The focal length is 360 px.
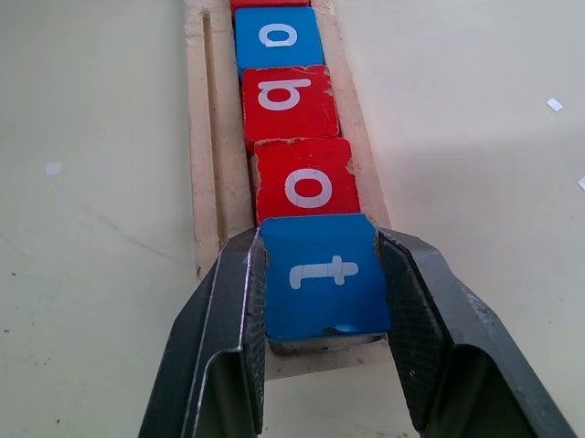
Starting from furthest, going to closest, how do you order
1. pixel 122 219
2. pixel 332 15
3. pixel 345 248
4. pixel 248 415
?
pixel 332 15
pixel 122 219
pixel 345 248
pixel 248 415

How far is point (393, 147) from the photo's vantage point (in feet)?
0.413

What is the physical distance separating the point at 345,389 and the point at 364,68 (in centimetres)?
11.2

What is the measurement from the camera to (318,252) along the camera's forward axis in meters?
0.093

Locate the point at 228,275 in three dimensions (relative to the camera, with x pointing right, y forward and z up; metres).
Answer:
(-0.012, 0.072, -0.011)

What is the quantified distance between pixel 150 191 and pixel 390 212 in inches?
3.15

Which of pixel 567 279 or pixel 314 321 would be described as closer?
pixel 314 321

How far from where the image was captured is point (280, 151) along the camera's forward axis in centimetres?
11.3

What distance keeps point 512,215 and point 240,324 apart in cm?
10.1

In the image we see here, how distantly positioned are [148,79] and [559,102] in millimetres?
159

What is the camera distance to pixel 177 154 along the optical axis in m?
0.126

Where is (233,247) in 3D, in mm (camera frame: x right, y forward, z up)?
(-13, 84, -7)

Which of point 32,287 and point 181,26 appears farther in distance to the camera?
point 181,26

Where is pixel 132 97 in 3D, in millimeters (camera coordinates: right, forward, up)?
(-60, 137, 46)

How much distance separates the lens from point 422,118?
13.1 cm

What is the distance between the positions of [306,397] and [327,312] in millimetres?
25

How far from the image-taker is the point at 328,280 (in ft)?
0.295

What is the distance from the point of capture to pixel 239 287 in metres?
0.069

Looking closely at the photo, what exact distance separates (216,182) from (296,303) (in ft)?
0.169

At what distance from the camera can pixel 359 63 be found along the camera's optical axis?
0.139 metres

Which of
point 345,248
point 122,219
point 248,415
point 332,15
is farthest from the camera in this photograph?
point 332,15

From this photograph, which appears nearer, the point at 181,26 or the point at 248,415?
the point at 248,415

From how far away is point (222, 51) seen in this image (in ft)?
0.459
